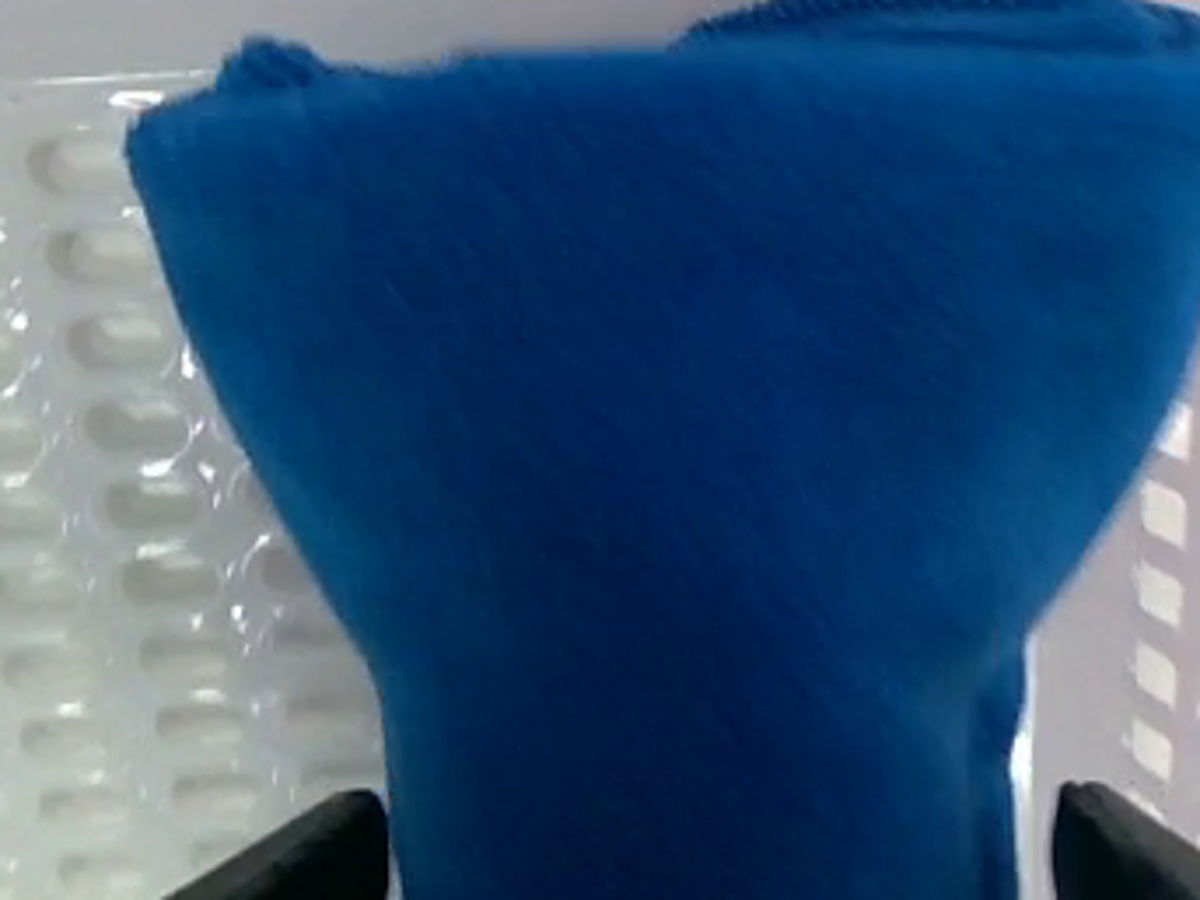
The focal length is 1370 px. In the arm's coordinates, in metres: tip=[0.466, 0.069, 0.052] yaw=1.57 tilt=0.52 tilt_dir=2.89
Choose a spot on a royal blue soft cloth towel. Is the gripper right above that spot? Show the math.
Royal blue soft cloth towel: pixel (694, 390)
Spot straight below the gripper: (724, 800)
Gap right in the image ≈ -0.006 m
Gap up in the image ≈ 0.054 m
Image right, in the arm's axes = (cos(yaw), sin(yaw)) = (cos(1.57), sin(1.57)) = (0.001, 1.000)
Image up, in the arm's axes = (-sin(yaw), cos(yaw)) = (-1.000, 0.001)
Move = gap right × image right + gap up × image up = -0.006 × (0.001, 1.000) + 0.054 × (-1.000, 0.001) = (-0.054, -0.006) m
Goal = tip + move = (0.466, 0.069) + (-0.054, -0.006) = (0.412, 0.063) m
Length of the move = √((-0.054)² + (-0.006)²) = 0.054 m
Lined up (within 0.02 m)? 0.054 ≥ 0.02, so no
